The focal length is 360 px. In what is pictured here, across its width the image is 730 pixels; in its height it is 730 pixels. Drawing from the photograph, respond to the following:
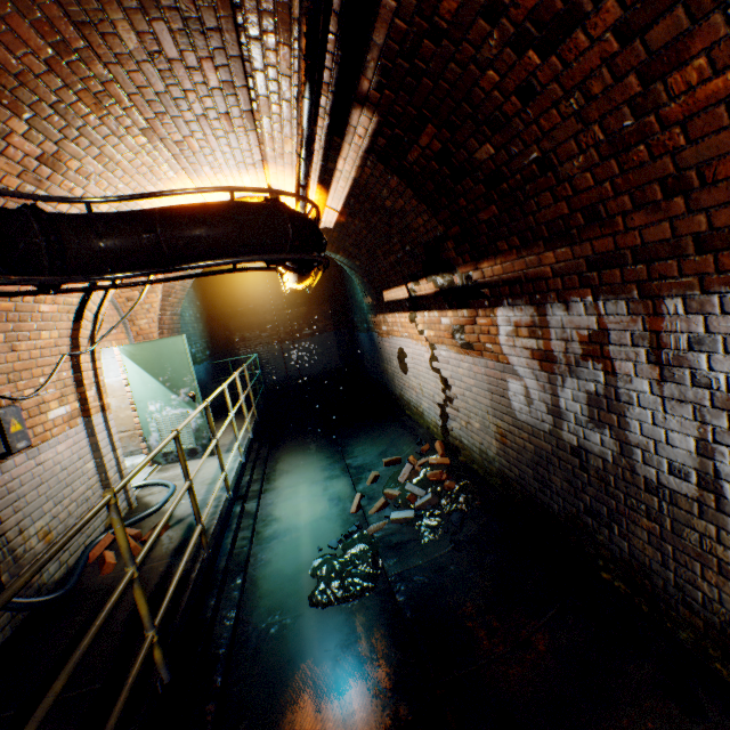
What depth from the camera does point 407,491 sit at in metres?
5.31

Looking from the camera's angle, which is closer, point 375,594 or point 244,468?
point 375,594

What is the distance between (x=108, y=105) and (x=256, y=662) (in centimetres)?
481

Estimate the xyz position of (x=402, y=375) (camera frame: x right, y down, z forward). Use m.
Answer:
(0.75, 0.22, 7.42)

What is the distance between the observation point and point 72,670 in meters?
1.62

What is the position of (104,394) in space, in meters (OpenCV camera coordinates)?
(-3.27, 0.36, 4.57)

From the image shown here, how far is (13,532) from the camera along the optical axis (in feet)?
10.2

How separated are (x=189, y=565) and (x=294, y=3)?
4.30 m

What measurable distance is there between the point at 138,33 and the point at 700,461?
149 inches

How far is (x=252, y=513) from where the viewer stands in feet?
19.2

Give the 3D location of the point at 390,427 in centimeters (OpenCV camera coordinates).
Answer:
(56, 135, 792)

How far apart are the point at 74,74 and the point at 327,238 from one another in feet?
16.3

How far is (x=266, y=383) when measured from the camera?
13.1 metres

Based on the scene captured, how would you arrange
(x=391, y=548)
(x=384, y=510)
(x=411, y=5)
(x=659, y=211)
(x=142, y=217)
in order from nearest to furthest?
(x=659, y=211), (x=411, y=5), (x=142, y=217), (x=391, y=548), (x=384, y=510)

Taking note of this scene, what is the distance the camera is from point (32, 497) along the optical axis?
3.39 meters

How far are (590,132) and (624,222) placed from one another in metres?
0.48

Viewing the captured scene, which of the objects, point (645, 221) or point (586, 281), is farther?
point (586, 281)

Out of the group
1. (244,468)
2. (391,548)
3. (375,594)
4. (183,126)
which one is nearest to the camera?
(183,126)

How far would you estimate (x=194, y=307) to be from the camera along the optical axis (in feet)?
34.3

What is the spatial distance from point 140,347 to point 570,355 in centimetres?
613

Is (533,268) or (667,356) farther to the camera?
(533,268)

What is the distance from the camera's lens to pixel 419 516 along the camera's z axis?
4.61 m

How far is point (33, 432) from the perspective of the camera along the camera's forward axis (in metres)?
3.54
